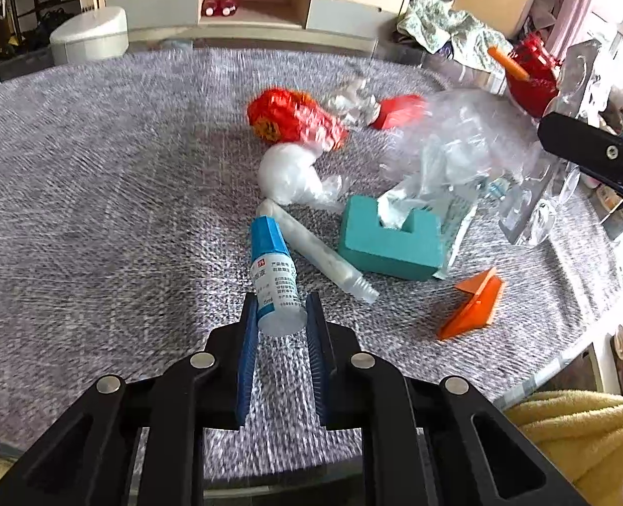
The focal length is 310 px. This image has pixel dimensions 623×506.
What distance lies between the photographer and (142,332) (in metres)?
0.134

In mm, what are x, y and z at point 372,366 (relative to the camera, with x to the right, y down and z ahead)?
(16, 30, 78)

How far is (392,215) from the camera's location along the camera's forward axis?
0.190 metres

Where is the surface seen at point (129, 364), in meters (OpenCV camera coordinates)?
(-0.086, 0.056, 0.124)

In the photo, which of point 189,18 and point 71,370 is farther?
point 189,18

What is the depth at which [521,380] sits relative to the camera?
161mm

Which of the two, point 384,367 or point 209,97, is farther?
point 209,97

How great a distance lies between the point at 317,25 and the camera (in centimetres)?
116.3

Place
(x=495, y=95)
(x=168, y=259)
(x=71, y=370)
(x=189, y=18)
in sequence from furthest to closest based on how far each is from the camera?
(x=189, y=18)
(x=495, y=95)
(x=168, y=259)
(x=71, y=370)

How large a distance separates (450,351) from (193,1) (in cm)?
150.0

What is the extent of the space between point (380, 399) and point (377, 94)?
321 mm

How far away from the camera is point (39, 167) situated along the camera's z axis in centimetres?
16.4

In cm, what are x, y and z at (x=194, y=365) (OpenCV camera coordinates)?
(-3.0, 3.0, 7.3)

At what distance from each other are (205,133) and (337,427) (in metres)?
0.216

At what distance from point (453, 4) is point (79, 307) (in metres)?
2.065

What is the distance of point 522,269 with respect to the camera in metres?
0.213

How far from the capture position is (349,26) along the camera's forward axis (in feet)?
3.888

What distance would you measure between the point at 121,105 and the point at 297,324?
0.249 metres

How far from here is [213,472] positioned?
10.8cm

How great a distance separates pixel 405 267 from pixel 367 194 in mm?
69

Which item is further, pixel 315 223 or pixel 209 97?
pixel 209 97

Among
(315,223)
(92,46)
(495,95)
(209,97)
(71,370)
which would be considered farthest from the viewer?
(495,95)

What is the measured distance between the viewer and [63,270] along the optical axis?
13.6cm
